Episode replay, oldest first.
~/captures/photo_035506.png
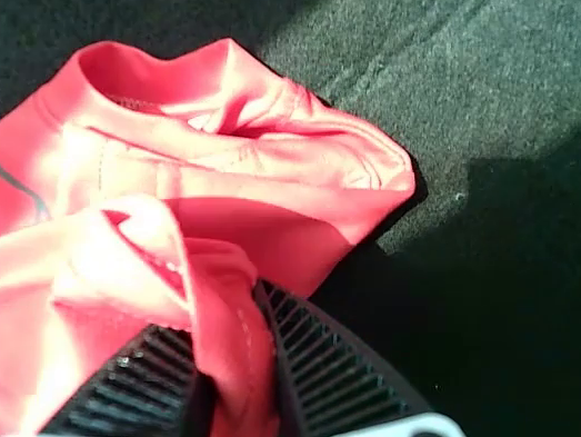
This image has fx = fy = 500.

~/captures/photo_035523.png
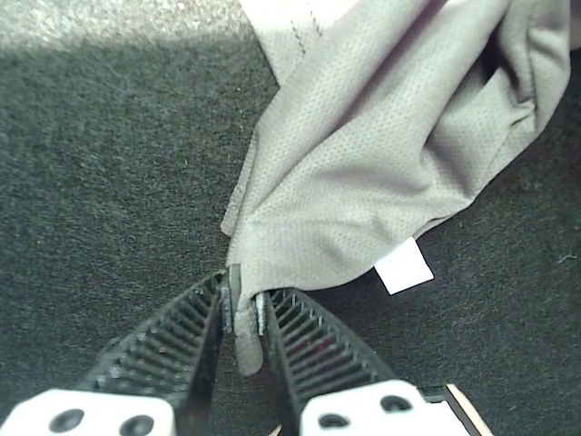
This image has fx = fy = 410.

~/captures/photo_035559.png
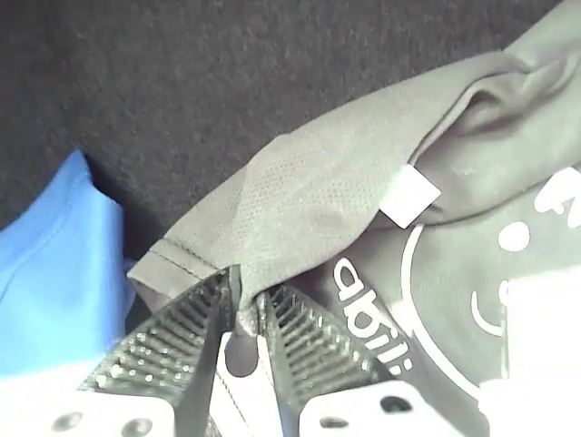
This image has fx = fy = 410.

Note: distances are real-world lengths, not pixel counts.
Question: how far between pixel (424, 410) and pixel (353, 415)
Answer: Pixel (424, 410) and pixel (353, 415) sit about 1.3 cm from each other.

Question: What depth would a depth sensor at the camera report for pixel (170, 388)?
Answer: The camera sees pixel (170, 388) at a depth of 8.2 cm.

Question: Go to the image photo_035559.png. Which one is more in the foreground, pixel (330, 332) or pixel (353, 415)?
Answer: Checking pixel (330, 332) against pixel (353, 415), the one with less depth is pixel (353, 415).

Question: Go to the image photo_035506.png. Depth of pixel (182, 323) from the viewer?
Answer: The distance between the camera and pixel (182, 323) comes out to 11.2 cm.

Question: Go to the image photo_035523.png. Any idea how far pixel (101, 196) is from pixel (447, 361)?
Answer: The straight-line distance between pixel (101, 196) and pixel (447, 361) is 13.6 cm.

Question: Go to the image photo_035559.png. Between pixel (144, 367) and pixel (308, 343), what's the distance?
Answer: The segment joining pixel (144, 367) and pixel (308, 343) has a length of 3.7 cm.

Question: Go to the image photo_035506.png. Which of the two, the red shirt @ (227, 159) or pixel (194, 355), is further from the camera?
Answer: Of the two, the red shirt @ (227, 159) and pixel (194, 355), the farther is the red shirt @ (227, 159).

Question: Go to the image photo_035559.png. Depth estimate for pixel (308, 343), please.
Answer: The camera depth at pixel (308, 343) is 9.7 cm.

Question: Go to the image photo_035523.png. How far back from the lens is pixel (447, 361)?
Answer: From where the picture was taken, pixel (447, 361) is about 14.8 cm away.

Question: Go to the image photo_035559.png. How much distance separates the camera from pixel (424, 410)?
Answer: Pixel (424, 410) is at a depth of 7.4 cm.

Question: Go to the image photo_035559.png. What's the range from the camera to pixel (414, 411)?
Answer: The distance between the lens and pixel (414, 411) is 7.4 cm.

